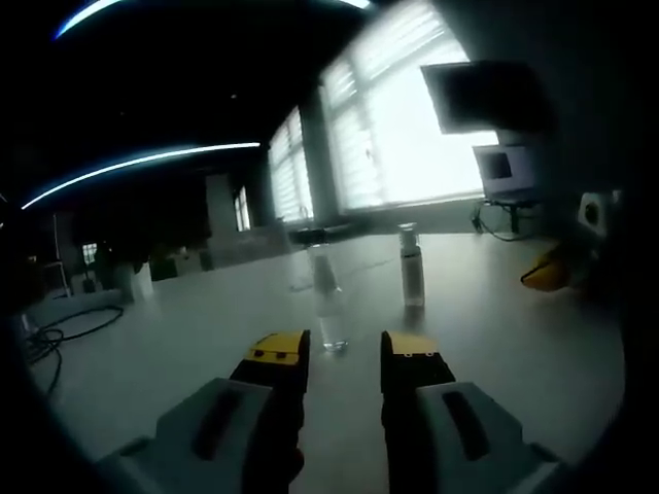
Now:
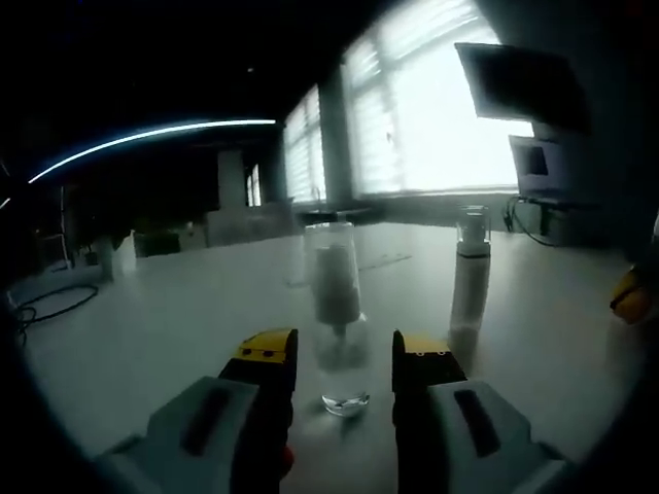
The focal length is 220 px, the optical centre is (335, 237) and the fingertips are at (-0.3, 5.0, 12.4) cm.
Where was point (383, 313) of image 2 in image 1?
[370, 312]
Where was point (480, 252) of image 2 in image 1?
[411, 253]
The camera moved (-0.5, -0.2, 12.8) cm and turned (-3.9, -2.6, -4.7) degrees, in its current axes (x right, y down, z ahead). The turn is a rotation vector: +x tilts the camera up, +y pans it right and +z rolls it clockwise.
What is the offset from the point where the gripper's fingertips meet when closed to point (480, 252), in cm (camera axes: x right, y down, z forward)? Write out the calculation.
Same point in image 1: (411, 253)
Lens distortion: too large to triangulate
Depth ≈ 15.6 cm
Right of the camera ≈ 12.1 cm
Down from the camera ≈ 1.2 cm
Offset = (right, down, depth) - fingertips = (12.1, 1.2, 15.6) - (-0.3, 5.0, 12.4) = (12.4, -3.8, 3.2) cm
Between the fingers? no
